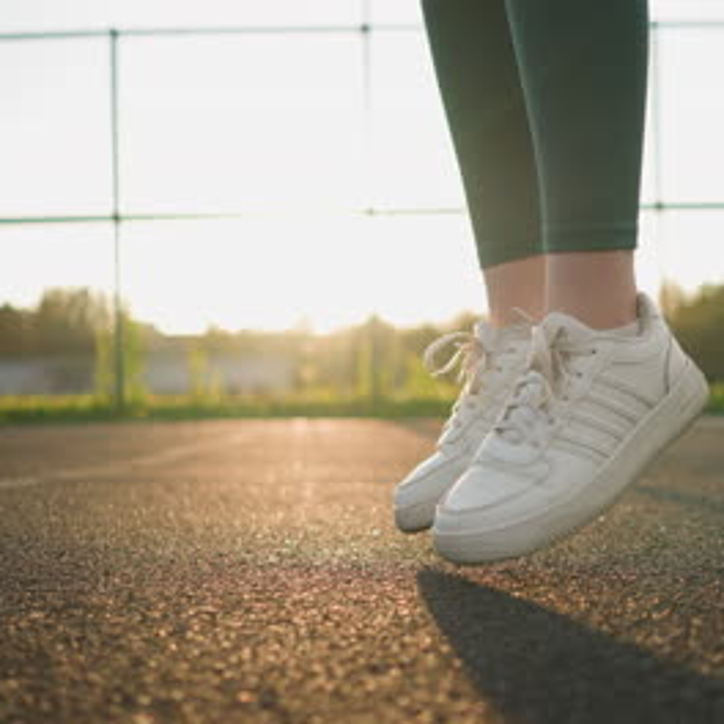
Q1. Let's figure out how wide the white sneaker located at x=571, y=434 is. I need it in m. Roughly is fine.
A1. Around 0.12 metres

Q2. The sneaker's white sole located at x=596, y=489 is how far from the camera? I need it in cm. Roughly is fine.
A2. Around 99 centimetres

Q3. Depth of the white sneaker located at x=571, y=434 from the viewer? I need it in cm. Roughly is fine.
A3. Around 99 centimetres

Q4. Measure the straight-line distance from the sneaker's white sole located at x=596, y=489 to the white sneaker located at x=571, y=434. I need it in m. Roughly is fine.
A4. Around 0.05 metres

